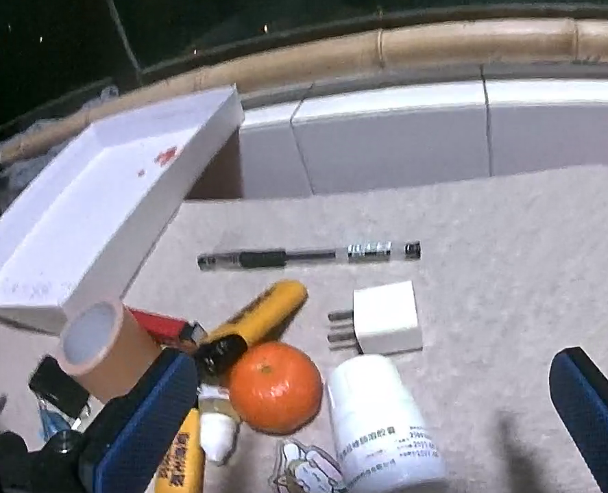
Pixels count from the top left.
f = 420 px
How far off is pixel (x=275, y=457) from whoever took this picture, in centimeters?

17.6 cm.

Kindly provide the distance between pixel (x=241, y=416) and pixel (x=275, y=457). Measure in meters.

0.025 m.

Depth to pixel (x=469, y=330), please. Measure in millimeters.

190 mm.

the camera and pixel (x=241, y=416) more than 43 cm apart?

No.

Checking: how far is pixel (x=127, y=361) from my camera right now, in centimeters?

20.1 cm.

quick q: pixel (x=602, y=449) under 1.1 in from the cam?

No.

